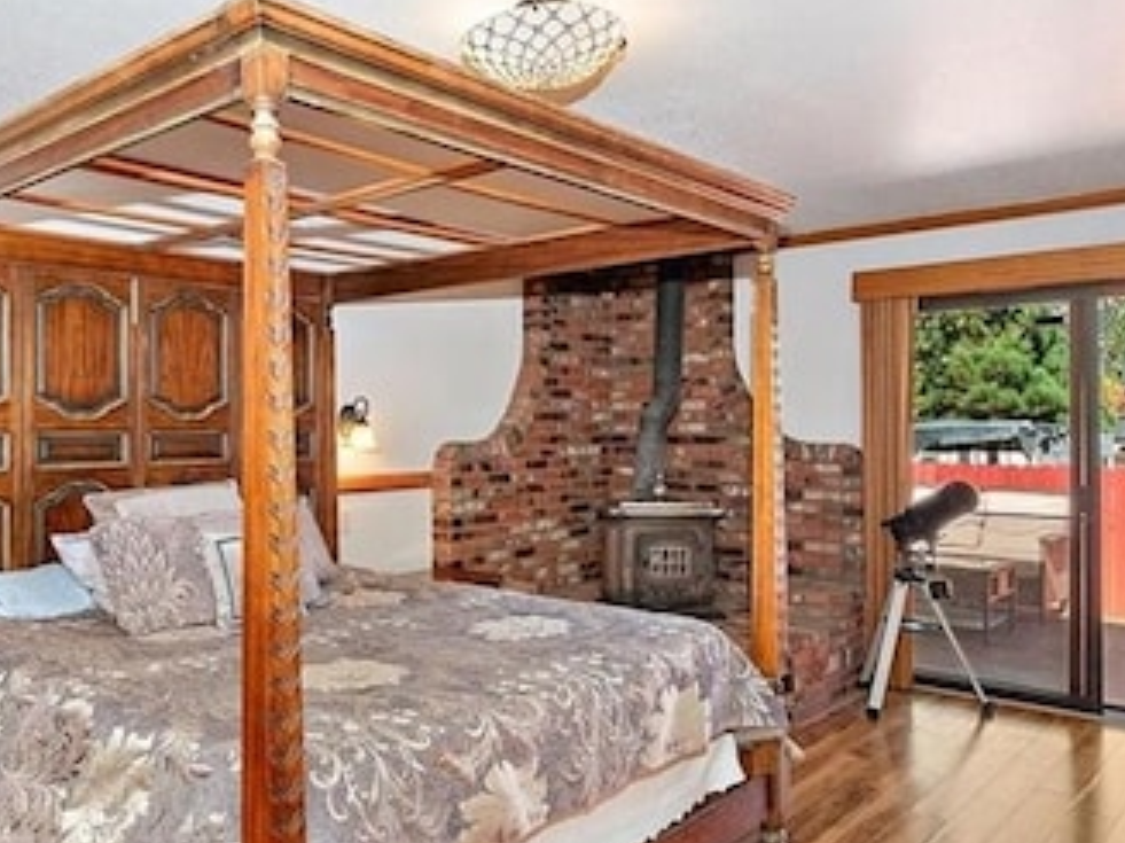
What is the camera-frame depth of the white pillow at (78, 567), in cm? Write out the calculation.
Opposite edges: (73, 532), (97, 607)
True size across the view ~ 26.3 cm
Size in pixels = sqrt((97 - 73)**2 + (607 - 532)**2) = 79 px
Focal length ~ 1010 px
Depth = focal length * true size / size in pixels = 1010 * 26.3 / 79 = 336.2 cm
